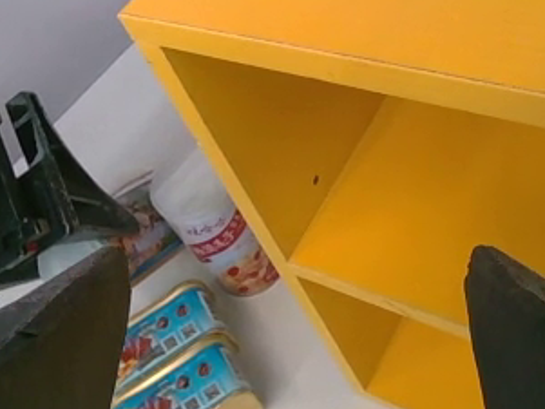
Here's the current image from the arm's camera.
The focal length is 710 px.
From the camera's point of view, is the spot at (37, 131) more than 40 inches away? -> no
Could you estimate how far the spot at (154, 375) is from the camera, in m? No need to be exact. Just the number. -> 0.50
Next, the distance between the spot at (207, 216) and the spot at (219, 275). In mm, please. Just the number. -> 80
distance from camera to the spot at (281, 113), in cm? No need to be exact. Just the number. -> 31
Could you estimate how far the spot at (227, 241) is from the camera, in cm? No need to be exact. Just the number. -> 51
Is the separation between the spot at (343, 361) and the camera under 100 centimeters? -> yes
